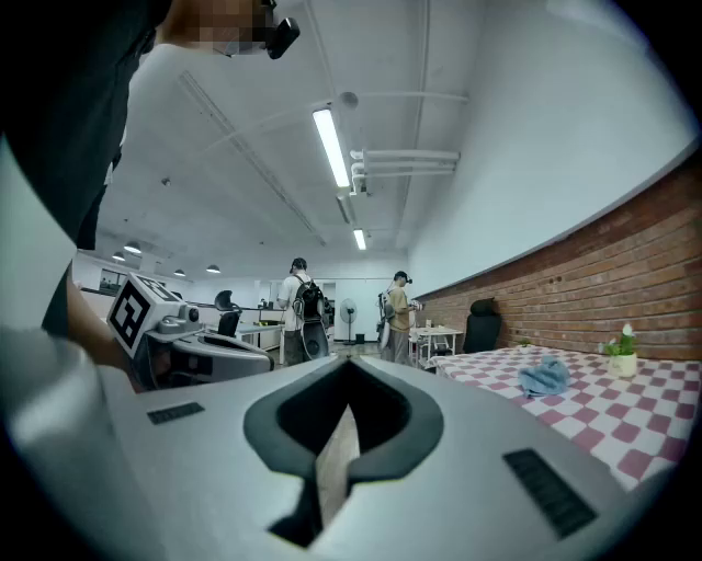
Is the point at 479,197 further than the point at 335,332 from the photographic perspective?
No

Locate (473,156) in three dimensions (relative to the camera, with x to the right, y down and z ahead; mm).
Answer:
(1247, -1249, 1259)

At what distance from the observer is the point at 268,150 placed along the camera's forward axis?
2016mm

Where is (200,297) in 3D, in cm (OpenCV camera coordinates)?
(-537.9, 74.4, 458.7)

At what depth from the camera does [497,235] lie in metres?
1.137

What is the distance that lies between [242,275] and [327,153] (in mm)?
4839

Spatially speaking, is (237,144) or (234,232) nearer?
(237,144)

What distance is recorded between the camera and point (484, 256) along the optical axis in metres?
1.367

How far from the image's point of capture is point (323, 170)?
8.278ft

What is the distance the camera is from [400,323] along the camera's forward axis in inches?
84.72

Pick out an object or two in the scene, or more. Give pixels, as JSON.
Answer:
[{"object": "white ceiling", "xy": [253, 119]}]

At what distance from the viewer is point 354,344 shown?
15.647 feet

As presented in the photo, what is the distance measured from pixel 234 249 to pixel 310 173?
4.318 m

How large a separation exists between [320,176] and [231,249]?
4443mm

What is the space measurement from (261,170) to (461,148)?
290.5 centimetres

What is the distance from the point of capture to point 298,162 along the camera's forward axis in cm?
231.8

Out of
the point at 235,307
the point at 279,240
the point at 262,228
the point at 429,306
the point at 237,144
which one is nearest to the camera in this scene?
the point at 235,307

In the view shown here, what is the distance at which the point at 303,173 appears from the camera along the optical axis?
100.87 inches
